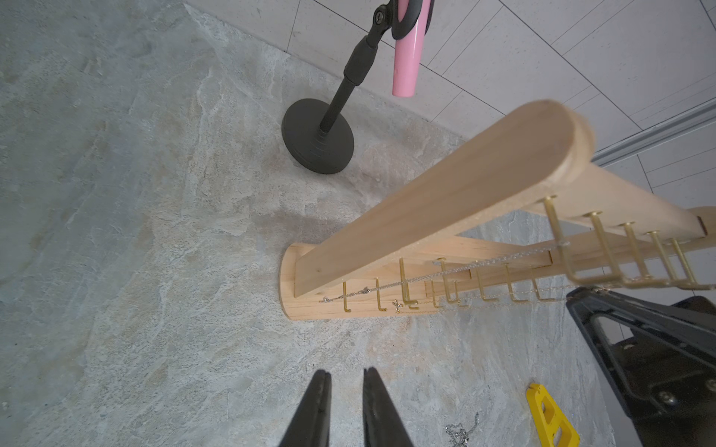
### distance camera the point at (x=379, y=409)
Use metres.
0.070 m

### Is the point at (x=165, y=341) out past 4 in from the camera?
yes

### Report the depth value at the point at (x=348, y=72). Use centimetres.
27.8 cm

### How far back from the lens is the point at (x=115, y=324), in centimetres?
21.9 cm

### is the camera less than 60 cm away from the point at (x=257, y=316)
yes

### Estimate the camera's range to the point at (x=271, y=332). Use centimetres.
27.5 cm

